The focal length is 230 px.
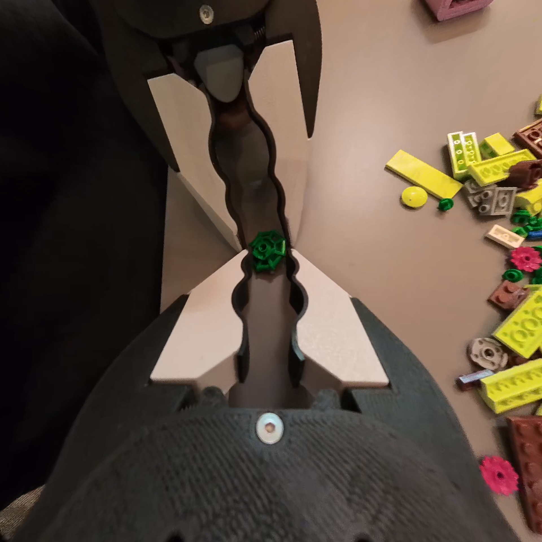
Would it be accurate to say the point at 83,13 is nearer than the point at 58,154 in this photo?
No

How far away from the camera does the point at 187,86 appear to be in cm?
10.8

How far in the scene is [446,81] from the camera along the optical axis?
178 millimetres

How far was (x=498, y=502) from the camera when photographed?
0.108 metres

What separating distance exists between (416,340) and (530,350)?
4.9cm

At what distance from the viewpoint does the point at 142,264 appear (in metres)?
0.176

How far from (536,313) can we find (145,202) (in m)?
0.263

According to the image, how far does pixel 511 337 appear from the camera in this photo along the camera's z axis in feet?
0.388

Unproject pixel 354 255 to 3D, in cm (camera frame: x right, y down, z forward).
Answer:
(5.6, -1.0, 15.1)

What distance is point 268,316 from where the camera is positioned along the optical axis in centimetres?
14.9

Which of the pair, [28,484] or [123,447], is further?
[28,484]

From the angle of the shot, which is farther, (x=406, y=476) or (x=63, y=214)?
(x=63, y=214)

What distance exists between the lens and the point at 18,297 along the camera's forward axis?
140 millimetres

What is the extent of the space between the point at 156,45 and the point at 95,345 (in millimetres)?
178

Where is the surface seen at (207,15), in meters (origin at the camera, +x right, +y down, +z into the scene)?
(-0.027, -0.108, 0.096)

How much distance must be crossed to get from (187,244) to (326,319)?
5.02 inches

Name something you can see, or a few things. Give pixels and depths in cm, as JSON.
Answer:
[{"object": "pink block", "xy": [451, 7], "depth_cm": 18.8}, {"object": "bricks", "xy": [526, 259], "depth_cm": 13.3}]

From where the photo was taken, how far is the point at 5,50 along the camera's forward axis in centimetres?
13.6
